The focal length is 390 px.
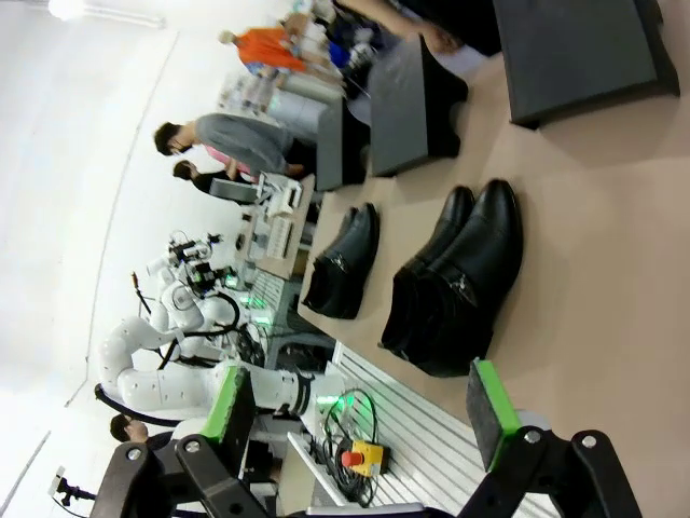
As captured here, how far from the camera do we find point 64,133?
3.967 meters

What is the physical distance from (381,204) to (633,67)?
645 millimetres

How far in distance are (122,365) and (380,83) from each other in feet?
3.051

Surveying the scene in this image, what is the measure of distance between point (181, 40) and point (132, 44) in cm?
74.7

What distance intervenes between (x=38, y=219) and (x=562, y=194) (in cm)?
538.9

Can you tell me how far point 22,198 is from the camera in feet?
12.188

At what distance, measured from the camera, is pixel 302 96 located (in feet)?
11.804

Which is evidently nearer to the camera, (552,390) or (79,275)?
(552,390)

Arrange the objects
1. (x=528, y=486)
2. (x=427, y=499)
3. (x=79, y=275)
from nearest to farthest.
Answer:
(x=528, y=486) < (x=427, y=499) < (x=79, y=275)

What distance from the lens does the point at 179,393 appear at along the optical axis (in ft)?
2.973

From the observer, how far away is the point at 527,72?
39.9 centimetres

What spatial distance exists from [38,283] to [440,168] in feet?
16.636

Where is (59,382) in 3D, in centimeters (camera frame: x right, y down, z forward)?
(-343.5, 138.2, 365.3)

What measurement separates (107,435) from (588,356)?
405.4 cm

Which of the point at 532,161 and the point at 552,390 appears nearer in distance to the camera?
the point at 552,390

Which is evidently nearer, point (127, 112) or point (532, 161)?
point (532, 161)

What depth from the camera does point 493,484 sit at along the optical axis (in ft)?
0.264

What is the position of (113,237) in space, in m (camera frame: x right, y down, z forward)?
(-2.884, -0.364, 4.257)

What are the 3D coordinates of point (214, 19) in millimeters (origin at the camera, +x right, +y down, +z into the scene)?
(-1897, -3551, 4607)

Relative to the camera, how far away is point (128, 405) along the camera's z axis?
859 millimetres

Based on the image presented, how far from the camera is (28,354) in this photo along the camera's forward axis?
363.0 centimetres

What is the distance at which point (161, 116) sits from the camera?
4.550m

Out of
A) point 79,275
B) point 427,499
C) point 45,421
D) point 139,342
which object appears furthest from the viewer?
point 79,275
